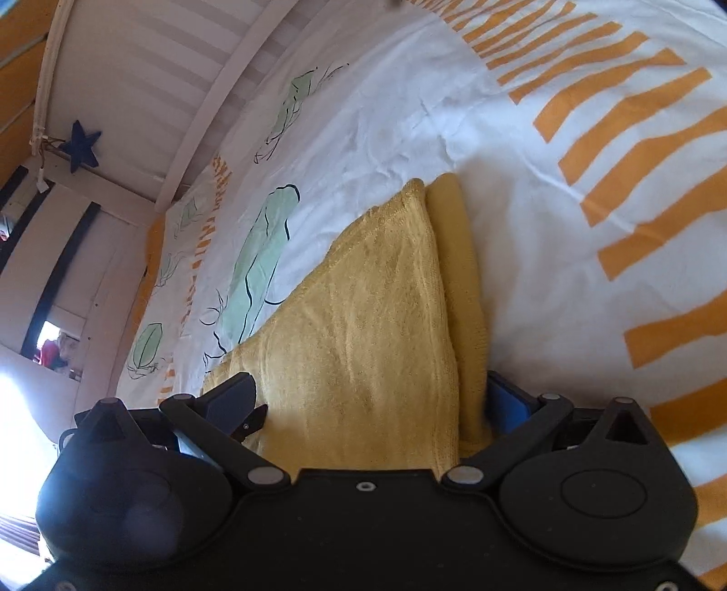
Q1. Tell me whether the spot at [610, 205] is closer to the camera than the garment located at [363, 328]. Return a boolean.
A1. true

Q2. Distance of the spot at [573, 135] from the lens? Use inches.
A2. approx. 4.6 inches

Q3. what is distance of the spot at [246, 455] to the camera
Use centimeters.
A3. approx. 6.2 centimeters

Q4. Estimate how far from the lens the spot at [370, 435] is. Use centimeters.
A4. approx. 15.1 centimeters

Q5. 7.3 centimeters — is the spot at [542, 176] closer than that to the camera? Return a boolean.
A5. false

